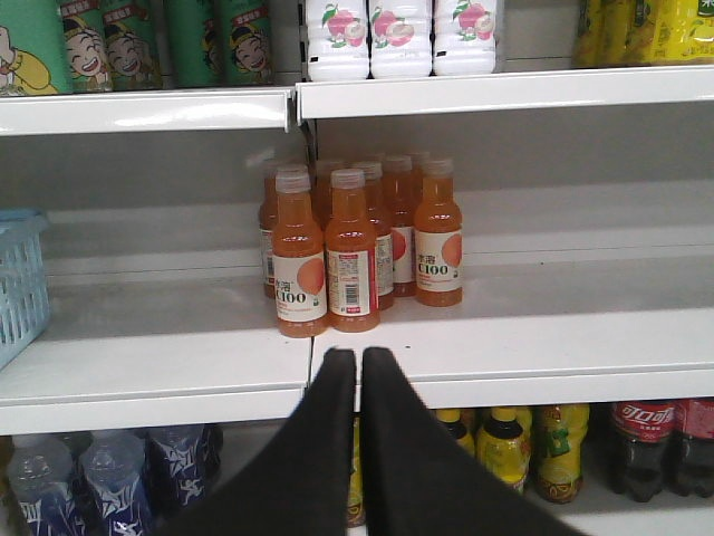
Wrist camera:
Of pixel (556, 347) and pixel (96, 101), pixel (556, 347) is lower.
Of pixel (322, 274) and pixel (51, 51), pixel (51, 51) is higher.
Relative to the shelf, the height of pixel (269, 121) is 27cm.
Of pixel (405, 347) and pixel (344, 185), pixel (405, 347) is lower.
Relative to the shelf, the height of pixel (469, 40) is 33cm.
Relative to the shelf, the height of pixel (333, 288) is 6cm.
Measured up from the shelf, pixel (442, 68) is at 31cm.
